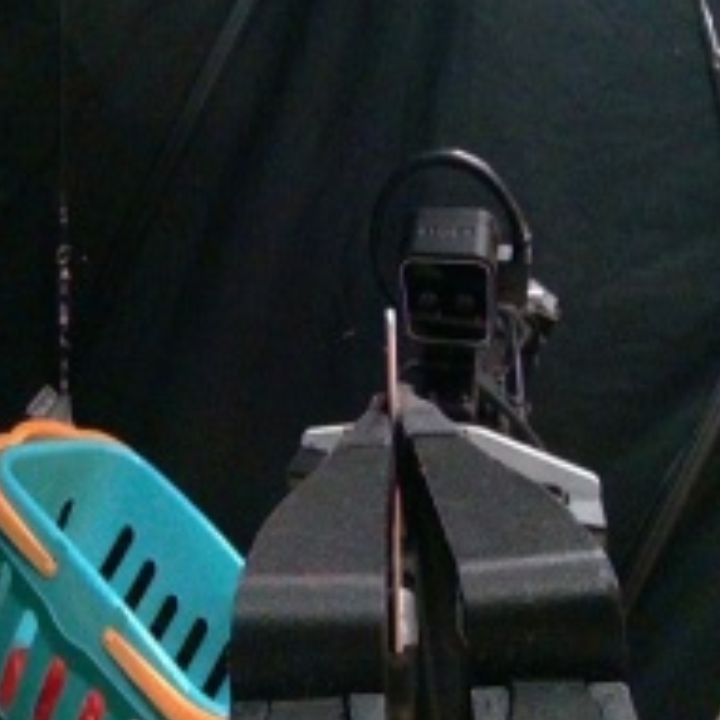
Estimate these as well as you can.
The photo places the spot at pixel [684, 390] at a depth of 27.8 inches.
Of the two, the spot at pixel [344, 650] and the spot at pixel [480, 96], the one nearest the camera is the spot at pixel [344, 650].
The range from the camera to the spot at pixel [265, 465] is 27.7 inches.
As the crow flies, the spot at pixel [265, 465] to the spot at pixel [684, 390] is 19.8 inches.
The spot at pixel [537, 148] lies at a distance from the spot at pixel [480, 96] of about 3.0 inches.
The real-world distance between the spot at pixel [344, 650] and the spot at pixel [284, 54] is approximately 25.7 inches.
